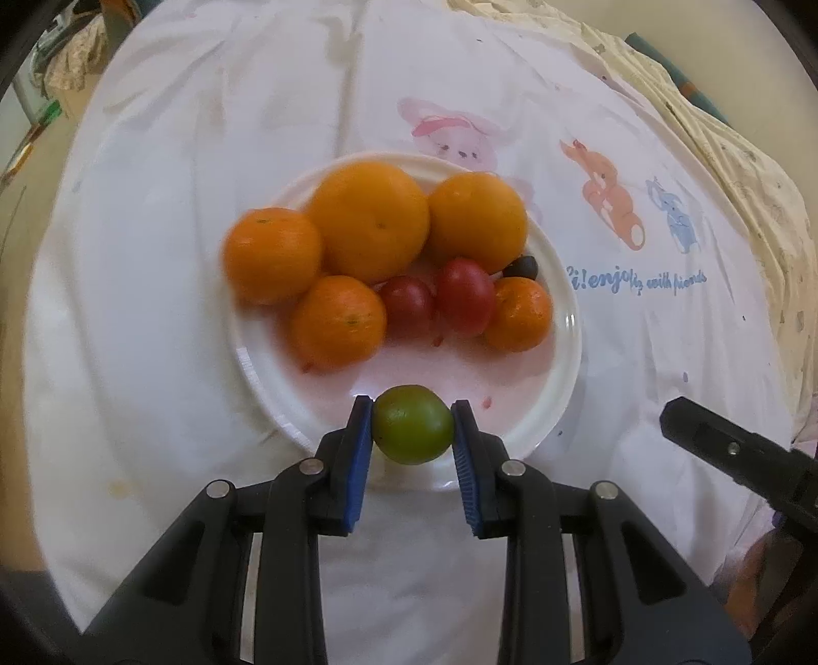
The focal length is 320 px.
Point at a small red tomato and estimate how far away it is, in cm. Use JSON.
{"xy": [464, 285], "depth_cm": 15.1}
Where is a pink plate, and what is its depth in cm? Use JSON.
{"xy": [518, 396], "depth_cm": 16.9}
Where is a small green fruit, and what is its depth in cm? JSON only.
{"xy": [413, 425], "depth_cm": 10.6}
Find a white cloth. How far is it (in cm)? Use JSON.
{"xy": [220, 100], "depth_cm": 16.6}
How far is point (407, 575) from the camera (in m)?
0.127
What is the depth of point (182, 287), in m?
0.131
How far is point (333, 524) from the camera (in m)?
0.064
